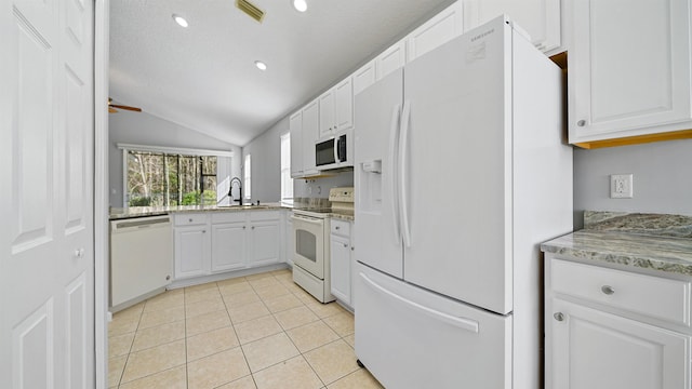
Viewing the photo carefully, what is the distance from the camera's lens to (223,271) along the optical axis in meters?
3.31

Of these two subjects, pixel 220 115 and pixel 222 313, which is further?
pixel 220 115

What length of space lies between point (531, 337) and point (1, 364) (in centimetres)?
165

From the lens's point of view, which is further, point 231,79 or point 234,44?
point 231,79

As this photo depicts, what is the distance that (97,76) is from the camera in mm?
1246

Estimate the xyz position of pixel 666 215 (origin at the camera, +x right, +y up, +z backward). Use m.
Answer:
(1.49, -0.10, -1.20)

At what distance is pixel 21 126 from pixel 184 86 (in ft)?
16.2

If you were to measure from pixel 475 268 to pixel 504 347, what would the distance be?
0.29 m

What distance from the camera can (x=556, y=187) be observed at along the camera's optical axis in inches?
49.1

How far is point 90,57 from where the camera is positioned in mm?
1206

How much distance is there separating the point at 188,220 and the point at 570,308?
3478mm

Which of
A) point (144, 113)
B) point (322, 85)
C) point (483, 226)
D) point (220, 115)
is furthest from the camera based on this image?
point (144, 113)

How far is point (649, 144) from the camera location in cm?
125

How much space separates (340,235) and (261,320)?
1044mm

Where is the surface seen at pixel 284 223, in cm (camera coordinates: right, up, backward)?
(-89, -42, -373)

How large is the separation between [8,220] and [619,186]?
2.34m

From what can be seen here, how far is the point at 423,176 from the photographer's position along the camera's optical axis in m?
1.20

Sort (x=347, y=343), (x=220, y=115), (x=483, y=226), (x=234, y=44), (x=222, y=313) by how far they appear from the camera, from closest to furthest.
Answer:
(x=483, y=226), (x=347, y=343), (x=222, y=313), (x=234, y=44), (x=220, y=115)

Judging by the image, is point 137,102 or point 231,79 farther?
point 137,102

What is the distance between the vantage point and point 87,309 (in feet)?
3.86

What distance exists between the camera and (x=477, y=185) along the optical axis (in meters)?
1.01

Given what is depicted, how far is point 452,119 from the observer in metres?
1.09

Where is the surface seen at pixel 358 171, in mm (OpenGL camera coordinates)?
(80, 149, -1650)
